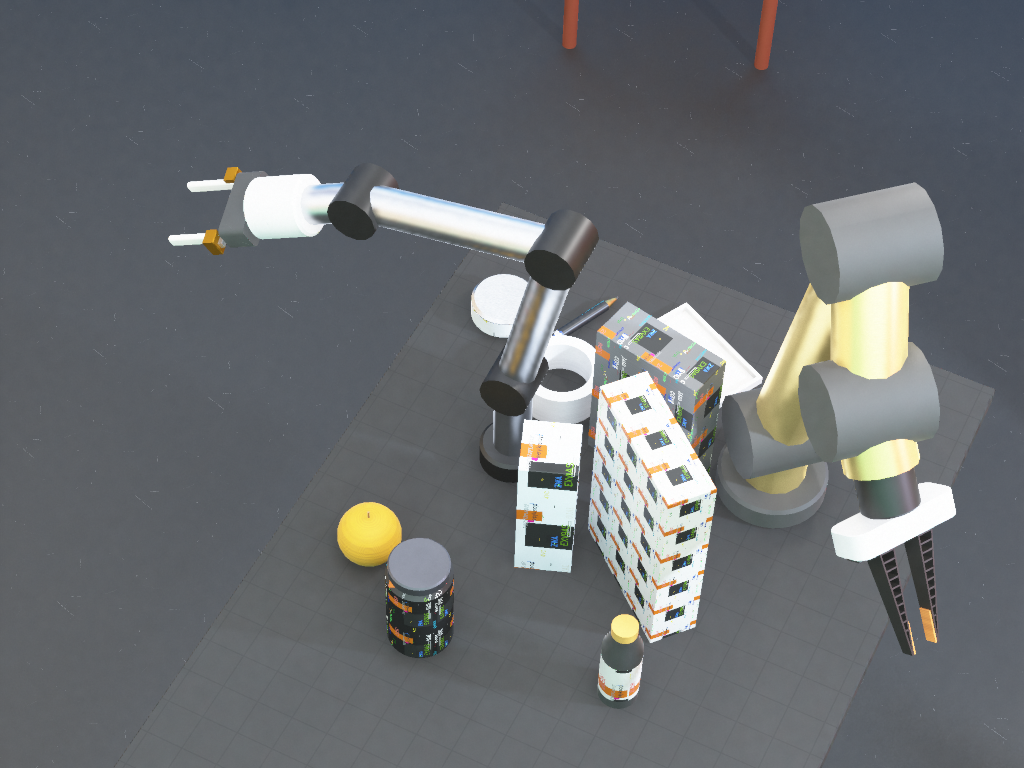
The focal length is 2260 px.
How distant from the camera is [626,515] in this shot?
2.54 metres

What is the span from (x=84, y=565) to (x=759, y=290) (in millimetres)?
1296

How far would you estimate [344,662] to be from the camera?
8.463ft

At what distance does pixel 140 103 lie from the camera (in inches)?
170.96

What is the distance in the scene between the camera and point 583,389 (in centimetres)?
277.3

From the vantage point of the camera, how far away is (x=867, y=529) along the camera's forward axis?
228.6 centimetres

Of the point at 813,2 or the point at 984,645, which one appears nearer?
the point at 984,645

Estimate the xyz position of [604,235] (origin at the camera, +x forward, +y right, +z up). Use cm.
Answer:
(415.6, 17.0, 27.3)

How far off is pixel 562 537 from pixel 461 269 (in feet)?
1.62

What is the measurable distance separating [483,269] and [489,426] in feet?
0.94

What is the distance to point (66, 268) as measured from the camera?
4077 millimetres

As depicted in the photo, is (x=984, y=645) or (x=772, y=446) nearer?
(x=772, y=446)

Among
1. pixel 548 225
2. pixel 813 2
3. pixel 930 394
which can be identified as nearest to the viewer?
pixel 930 394

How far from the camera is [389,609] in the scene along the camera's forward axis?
2535 mm

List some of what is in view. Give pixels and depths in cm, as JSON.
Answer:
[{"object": "marker", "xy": [585, 318], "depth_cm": 289.1}, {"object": "jar", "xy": [419, 597], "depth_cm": 248.7}]

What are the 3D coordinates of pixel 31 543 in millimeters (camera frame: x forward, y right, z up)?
(3704, -787, -261)

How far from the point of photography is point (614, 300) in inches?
114.79

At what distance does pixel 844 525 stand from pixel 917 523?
0.244 feet
